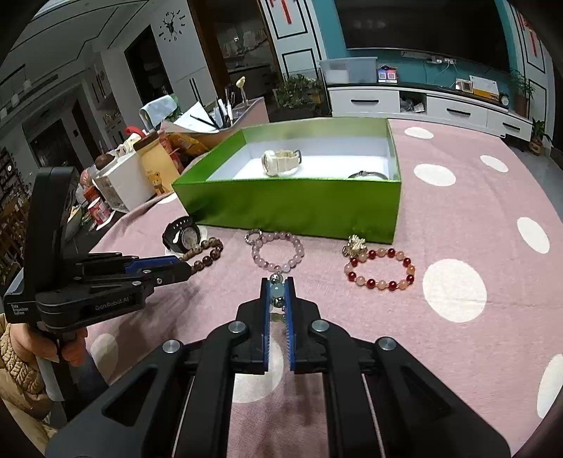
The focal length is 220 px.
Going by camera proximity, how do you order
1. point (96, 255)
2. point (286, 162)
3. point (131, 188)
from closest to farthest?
point (96, 255), point (286, 162), point (131, 188)

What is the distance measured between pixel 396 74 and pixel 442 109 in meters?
0.540

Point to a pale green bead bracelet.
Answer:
(276, 291)

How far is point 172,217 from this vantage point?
350mm

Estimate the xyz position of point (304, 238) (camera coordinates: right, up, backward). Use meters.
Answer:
(0.029, -0.010, -0.237)

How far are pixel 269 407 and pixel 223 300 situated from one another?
0.370 feet

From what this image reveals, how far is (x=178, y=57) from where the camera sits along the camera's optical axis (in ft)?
6.430

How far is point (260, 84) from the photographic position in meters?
3.104

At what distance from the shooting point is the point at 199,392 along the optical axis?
4.2 centimetres

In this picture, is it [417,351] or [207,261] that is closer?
[417,351]

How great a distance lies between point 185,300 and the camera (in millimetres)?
211

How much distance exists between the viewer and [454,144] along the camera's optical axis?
317 mm

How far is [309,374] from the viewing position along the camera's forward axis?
0.437ft

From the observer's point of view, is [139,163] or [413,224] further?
[139,163]

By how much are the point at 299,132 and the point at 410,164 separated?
20.0 centimetres

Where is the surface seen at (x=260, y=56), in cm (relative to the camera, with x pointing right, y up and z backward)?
(-33.7, 317.0, -305.7)

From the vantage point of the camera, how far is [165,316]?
0.199 m

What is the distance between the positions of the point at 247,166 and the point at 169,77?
3.108 m
